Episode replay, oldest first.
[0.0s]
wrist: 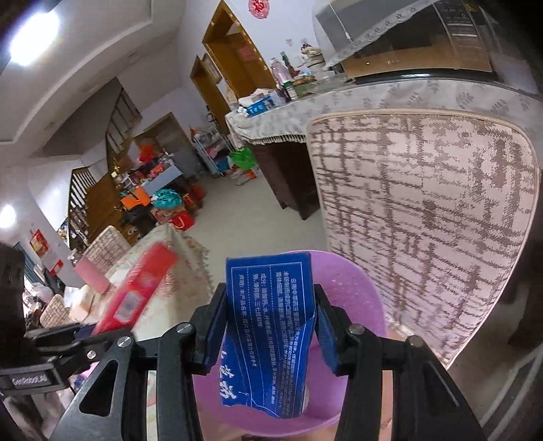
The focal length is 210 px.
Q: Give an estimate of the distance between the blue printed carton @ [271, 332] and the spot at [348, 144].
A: 31.1 cm
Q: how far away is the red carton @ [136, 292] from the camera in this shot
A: 12.6 cm
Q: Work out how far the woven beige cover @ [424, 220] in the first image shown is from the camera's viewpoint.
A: 23.1 cm
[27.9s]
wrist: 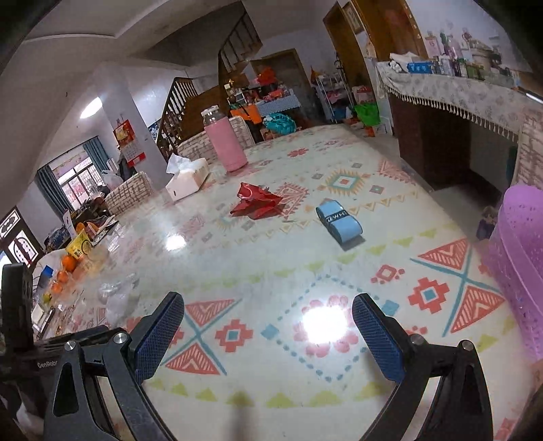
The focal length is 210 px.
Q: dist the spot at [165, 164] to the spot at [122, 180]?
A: 77.6 cm
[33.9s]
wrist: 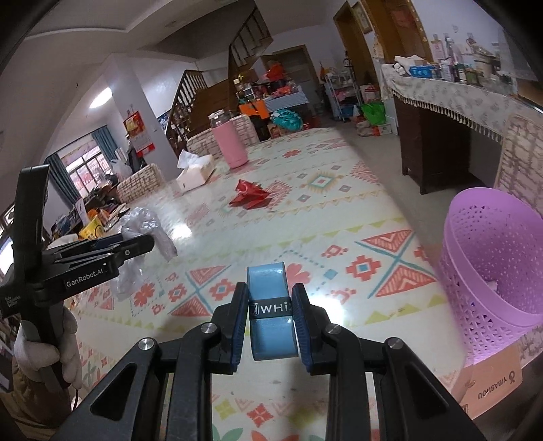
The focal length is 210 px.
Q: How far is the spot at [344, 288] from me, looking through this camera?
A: 19.0 cm
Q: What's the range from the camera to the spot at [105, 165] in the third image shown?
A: 486.5 cm
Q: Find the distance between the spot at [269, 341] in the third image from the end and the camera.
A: 9.5 cm
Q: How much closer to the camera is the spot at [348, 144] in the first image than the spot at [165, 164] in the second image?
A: 251.8 cm
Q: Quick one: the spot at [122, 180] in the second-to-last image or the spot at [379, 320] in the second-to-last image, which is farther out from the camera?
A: the spot at [122, 180] in the second-to-last image
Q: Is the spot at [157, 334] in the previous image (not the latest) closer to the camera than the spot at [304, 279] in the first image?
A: yes
